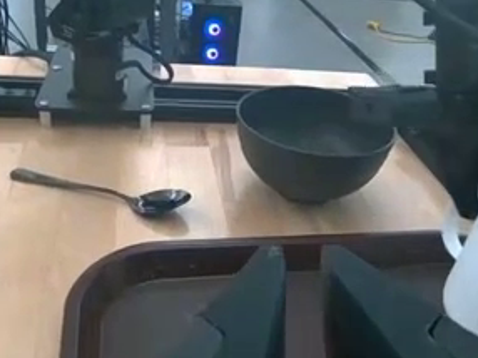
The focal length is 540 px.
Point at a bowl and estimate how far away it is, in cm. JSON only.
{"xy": [316, 139], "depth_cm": 56.5}
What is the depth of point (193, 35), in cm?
251.0
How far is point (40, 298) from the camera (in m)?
0.369
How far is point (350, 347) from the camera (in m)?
0.088
